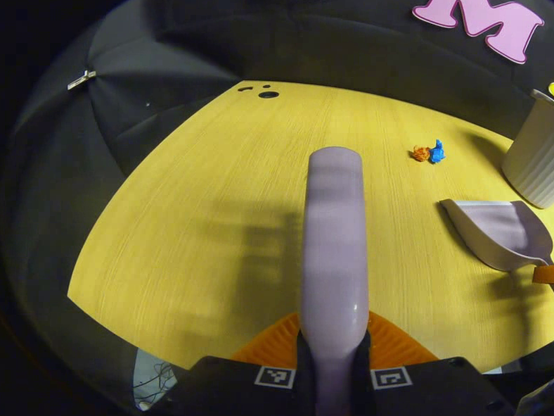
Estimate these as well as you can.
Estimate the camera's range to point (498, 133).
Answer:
0.451 meters
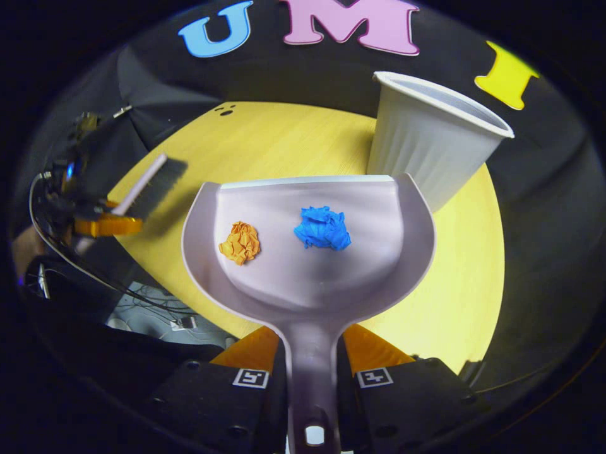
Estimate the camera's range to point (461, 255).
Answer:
0.192 meters
